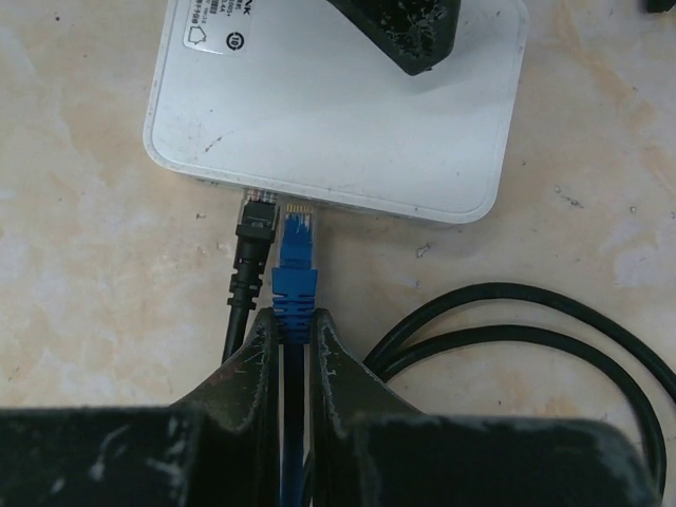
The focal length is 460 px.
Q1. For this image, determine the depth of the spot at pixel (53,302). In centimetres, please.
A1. ~15.0 centimetres

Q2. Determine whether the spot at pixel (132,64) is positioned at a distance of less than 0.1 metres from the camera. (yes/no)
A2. No

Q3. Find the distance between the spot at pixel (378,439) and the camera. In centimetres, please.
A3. ~3.3 centimetres

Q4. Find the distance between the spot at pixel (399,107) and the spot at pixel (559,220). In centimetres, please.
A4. ~6.9 centimetres

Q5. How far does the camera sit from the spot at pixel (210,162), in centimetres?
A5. ~13.0 centimetres

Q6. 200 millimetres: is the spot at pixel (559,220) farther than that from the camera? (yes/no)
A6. No

